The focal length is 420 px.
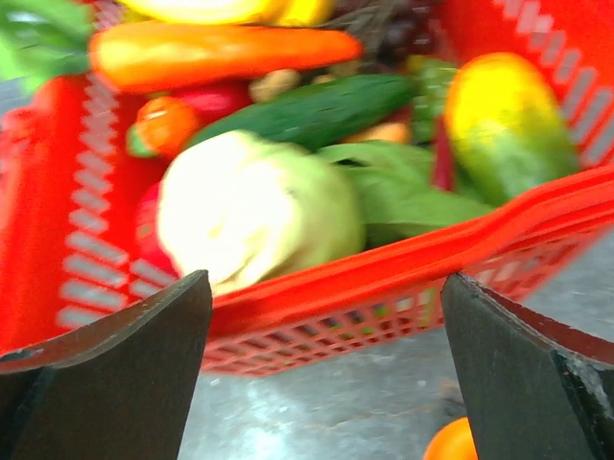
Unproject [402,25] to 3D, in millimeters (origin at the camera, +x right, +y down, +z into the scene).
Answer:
(80, -172, 344)

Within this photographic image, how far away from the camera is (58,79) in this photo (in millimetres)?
276

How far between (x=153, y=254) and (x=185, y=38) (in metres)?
0.142

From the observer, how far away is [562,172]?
20.7 centimetres

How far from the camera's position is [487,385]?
0.337 feet

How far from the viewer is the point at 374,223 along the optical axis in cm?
21.6

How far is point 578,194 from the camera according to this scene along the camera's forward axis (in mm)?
133

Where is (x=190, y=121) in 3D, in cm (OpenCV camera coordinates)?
(-7.4, -7.0, 27.0)

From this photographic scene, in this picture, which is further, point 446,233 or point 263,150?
point 263,150

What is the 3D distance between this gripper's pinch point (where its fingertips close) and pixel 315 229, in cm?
3.5

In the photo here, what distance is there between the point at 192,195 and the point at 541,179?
17.3 cm

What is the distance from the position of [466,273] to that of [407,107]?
191 millimetres

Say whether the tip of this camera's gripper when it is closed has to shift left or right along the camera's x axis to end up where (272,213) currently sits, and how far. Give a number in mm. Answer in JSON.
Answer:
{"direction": "left", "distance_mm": 21}

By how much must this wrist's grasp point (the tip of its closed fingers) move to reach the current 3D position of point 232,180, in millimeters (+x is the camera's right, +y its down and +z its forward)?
(-39, -39, 32)

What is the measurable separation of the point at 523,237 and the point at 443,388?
235mm

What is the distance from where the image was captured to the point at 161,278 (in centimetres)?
28.7

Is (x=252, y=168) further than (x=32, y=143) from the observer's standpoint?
No

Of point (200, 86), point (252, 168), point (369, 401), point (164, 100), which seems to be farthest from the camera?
point (369, 401)

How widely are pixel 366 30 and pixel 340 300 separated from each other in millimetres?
229

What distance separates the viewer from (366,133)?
0.292m

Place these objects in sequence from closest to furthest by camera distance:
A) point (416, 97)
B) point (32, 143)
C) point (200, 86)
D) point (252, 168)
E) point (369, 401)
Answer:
1. point (252, 168)
2. point (32, 143)
3. point (200, 86)
4. point (416, 97)
5. point (369, 401)

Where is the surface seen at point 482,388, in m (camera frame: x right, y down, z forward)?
(0.046, 0.042, 0.107)

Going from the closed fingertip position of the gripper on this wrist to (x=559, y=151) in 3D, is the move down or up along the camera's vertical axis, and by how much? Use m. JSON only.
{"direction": "up", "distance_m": 0.058}

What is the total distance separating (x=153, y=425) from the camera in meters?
0.102

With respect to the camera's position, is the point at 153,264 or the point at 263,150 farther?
the point at 153,264

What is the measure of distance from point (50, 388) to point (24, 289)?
162 mm

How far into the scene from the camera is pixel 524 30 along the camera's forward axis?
24.3 centimetres
